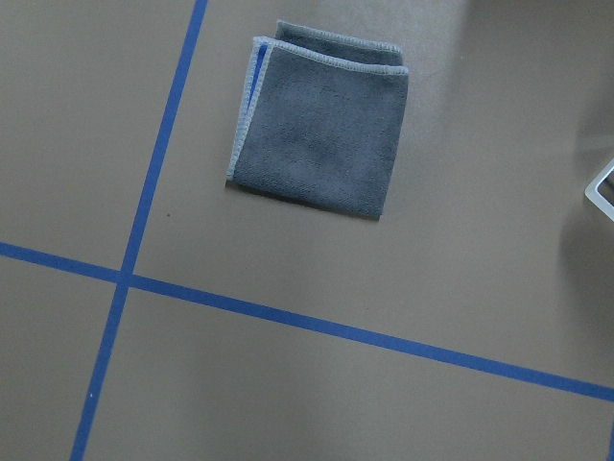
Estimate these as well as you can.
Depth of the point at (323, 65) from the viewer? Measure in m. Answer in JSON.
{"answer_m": 0.349}
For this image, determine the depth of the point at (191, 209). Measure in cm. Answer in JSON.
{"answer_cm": 35.3}
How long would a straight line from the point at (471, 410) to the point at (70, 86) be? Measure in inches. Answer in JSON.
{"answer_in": 16.1}
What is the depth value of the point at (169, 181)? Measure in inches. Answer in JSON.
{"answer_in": 13.9}
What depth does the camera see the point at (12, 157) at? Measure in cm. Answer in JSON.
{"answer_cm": 35.7}
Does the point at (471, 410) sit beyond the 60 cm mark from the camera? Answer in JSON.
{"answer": false}
